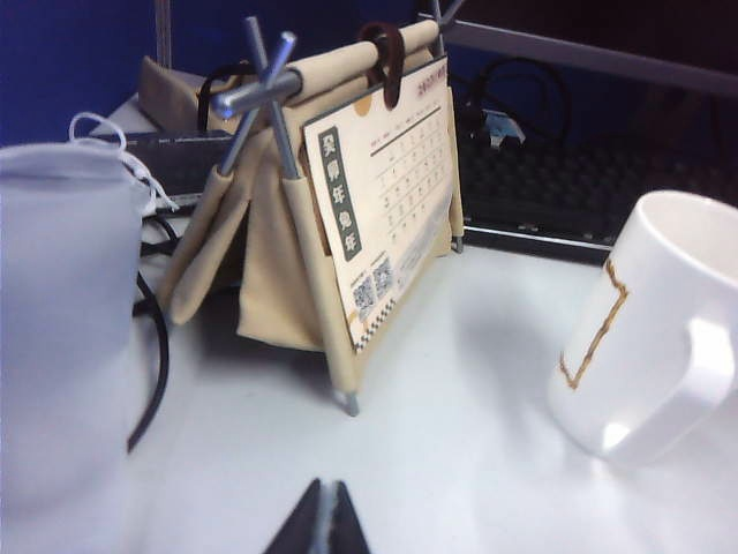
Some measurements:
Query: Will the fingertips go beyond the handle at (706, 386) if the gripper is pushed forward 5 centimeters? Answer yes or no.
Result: No.
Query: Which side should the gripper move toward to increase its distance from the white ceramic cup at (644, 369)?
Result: Left.
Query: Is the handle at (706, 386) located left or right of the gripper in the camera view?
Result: Right.
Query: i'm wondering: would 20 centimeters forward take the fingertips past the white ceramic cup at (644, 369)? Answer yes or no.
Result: Yes.
